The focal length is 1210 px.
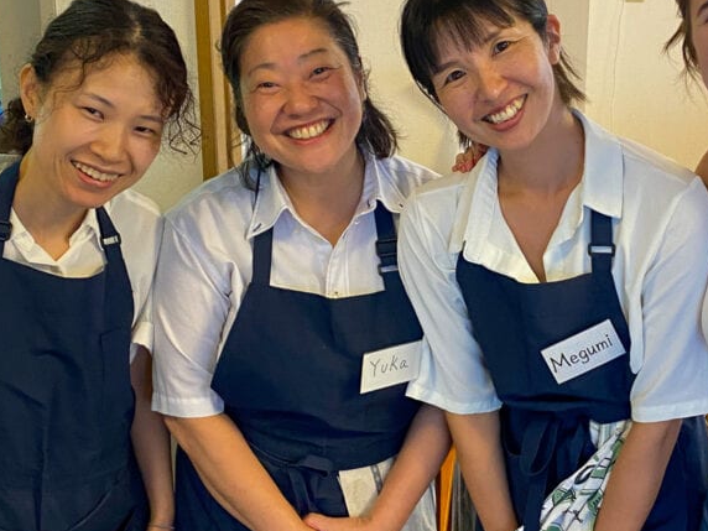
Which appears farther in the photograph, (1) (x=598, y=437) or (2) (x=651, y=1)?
(2) (x=651, y=1)

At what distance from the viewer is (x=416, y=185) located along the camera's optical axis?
1710 mm

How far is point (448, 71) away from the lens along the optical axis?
149 cm

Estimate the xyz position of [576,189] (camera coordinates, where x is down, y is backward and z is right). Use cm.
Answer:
(-9, -150, 28)

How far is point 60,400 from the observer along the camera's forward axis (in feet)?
5.10

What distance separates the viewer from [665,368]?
4.79 ft

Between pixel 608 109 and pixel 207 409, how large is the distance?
3.70 metres

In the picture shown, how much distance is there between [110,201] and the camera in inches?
63.8

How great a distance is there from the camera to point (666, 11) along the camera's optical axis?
482 cm

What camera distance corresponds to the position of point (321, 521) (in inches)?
64.8

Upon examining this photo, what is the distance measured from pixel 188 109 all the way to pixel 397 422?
20.5 inches

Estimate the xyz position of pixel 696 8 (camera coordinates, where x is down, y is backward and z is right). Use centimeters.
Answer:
(-31, -143, 41)

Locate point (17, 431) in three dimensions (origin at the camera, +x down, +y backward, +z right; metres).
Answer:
(0.21, -1.54, -0.42)

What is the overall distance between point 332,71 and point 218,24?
0.33 m

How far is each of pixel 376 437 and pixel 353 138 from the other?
0.41 m

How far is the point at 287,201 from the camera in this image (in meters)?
1.62

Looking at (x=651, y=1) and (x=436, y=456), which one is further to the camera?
(x=651, y=1)

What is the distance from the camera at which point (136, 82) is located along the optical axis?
59.5 inches

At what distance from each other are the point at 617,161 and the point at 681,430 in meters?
0.40

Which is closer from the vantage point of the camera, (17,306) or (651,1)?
(17,306)

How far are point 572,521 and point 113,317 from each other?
0.65m
